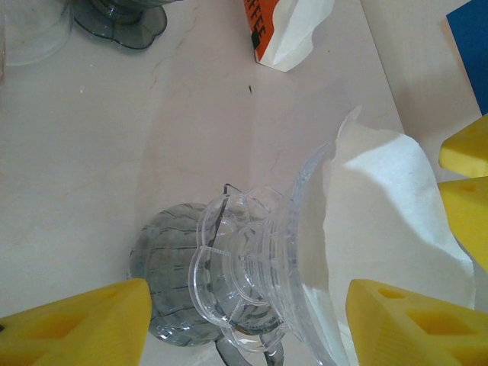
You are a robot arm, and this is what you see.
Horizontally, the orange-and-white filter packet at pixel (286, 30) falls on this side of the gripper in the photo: right
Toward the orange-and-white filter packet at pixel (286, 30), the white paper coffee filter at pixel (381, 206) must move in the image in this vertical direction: up.
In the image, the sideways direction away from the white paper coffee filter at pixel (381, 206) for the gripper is left.
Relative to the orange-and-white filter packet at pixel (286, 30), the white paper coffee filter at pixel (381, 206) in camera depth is closer.
